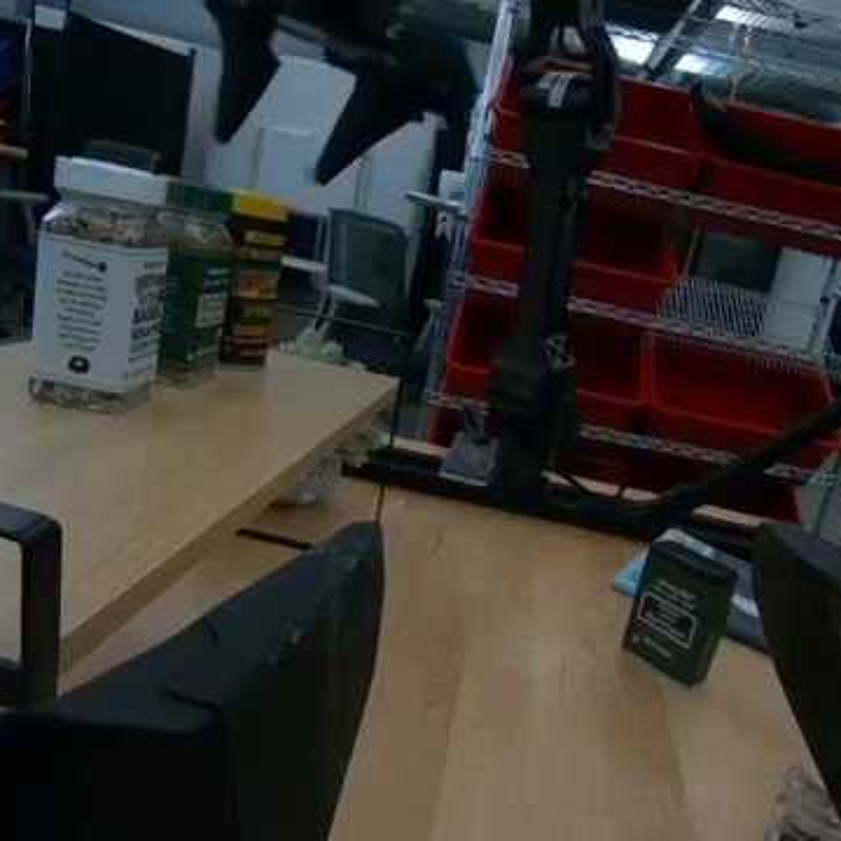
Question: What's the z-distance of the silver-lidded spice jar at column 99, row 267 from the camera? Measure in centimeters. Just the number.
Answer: 31.9

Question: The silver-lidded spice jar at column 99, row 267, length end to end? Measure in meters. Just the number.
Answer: 0.106

